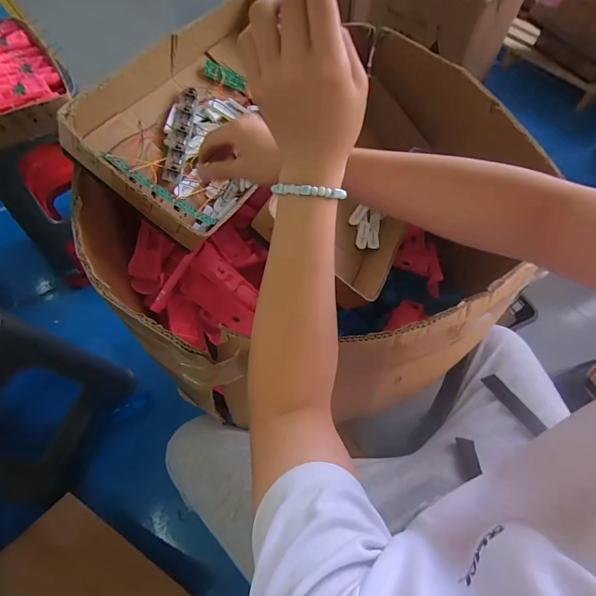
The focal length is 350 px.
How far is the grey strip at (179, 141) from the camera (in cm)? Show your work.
Opposite edges: (189, 88), (168, 182)
True size ≈ 15.1 cm
Apparent size = √((189 - 168)² + (182 - 88)²) = 96 px
Depth = focal length × true size / apparent size = 350 × 15.1 / 96 = 55.1 cm
